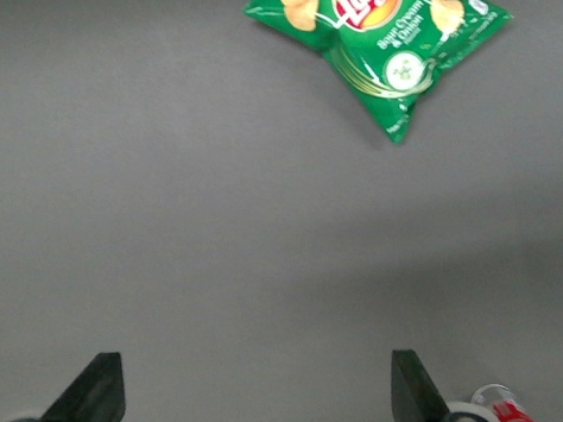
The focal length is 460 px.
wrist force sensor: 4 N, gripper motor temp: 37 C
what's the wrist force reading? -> The wrist force sensor reads 4 N.
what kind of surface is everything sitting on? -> plain smooth grey surface
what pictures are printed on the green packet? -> chips and a round cucumber-like slice
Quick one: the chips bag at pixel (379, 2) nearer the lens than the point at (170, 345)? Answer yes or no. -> yes
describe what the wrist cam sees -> A green chips bag lies at the top of a grey surface, with two dark gripper fingers at the bottom edge and part of a red and silver can-like item in the bottom right corner.
